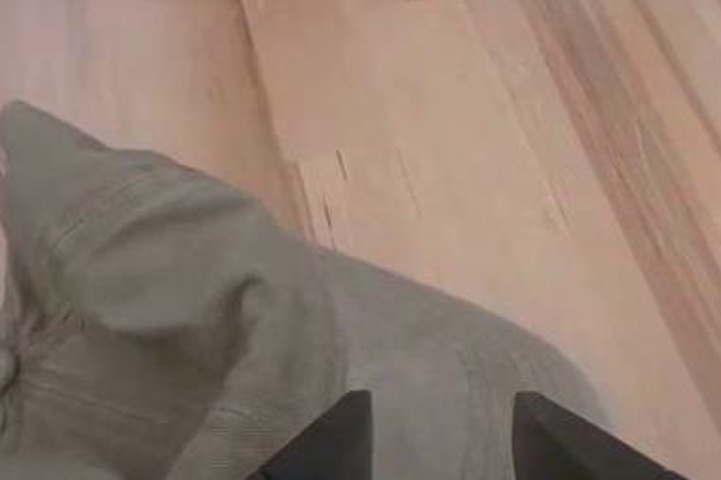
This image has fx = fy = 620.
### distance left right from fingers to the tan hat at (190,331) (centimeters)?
Approximately 6.4cm to the left.

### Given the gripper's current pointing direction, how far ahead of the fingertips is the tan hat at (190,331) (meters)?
About 0.055m.

